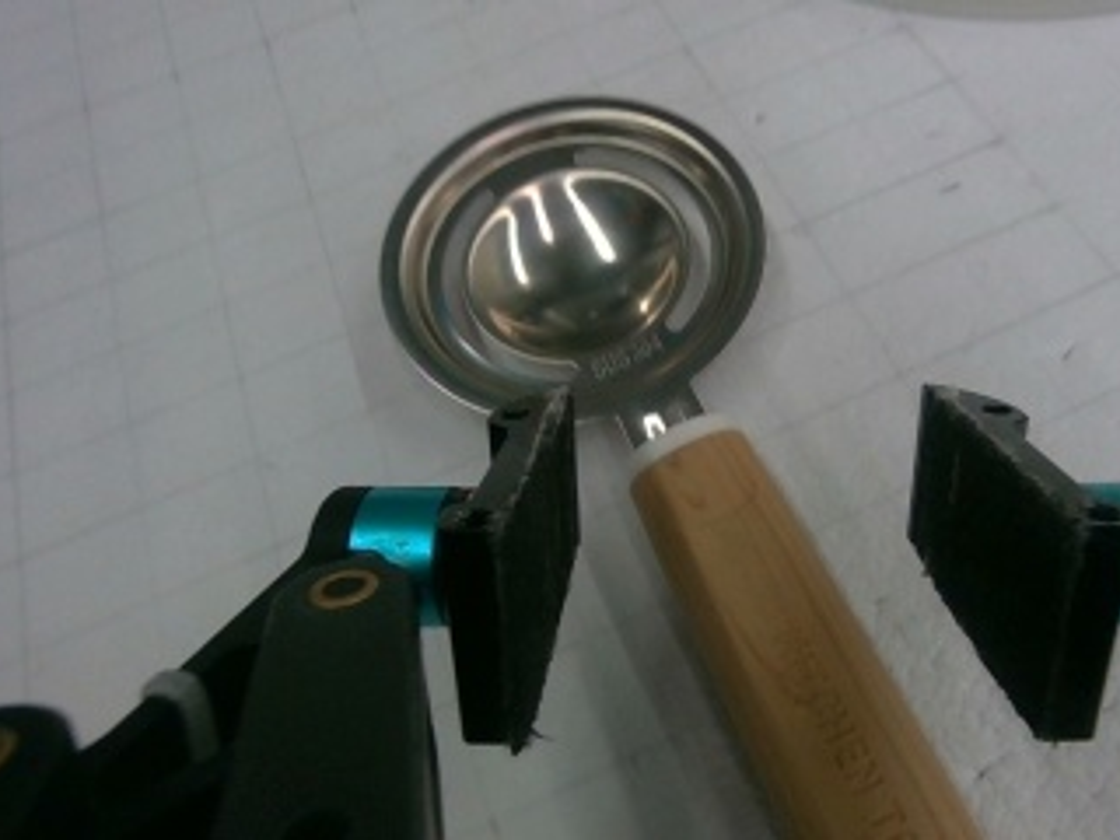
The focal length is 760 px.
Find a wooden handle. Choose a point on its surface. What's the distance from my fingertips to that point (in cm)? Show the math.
Where the fingertips would meet: at (728, 462), depth ≈ 11.2 cm
Wooden handle: at (855, 782), depth ≈ 10.0 cm
Ahead = object depth - fingertip depth = 10.0 - 11.2 = -1.2 cm
Right of the fingertips ≈ 1.6 cm
Down from the fingertips ≈ 4.1 cm
Distance = √(ahead² + right² + down²) = √((-1.2)² + 1.6² + 4.1²) = 4.6 cm
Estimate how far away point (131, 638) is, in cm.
13.6
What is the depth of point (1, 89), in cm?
19.8
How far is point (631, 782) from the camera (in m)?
0.12
